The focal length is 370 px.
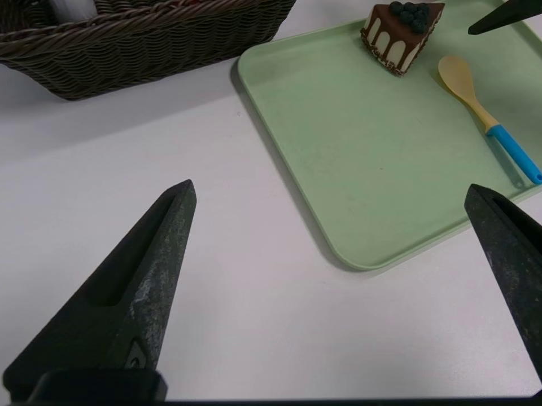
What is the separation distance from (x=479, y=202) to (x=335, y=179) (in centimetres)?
23.3

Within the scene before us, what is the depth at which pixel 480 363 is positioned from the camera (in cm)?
27.8

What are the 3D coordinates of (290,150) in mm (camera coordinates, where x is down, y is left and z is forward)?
(-51, -20, 354)

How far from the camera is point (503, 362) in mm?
279

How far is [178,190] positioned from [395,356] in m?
0.241

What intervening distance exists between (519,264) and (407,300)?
225 mm

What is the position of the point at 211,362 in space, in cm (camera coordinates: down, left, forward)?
(11.9, 4.4, 27.4)

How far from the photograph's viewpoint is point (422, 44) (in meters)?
0.393

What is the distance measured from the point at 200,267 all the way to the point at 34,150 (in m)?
0.187

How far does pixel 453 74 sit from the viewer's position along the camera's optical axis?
399 millimetres

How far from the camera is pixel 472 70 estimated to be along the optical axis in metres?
0.414

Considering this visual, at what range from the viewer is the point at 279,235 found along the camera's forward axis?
318 mm

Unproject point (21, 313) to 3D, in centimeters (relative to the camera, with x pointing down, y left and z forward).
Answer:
(8.2, 18.4, 28.4)

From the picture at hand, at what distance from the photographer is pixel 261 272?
30.4cm

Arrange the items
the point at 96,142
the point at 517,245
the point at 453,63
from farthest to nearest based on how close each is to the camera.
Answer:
1. the point at 453,63
2. the point at 96,142
3. the point at 517,245

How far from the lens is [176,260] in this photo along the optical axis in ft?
0.355

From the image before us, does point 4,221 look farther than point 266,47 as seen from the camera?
No

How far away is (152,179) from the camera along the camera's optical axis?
33.6 centimetres

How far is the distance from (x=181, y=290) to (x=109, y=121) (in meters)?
0.181

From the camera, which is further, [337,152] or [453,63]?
[453,63]

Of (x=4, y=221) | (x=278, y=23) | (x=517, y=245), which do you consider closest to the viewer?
(x=517, y=245)

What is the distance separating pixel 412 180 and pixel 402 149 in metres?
0.036

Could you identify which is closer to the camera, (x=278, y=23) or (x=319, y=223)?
(x=319, y=223)
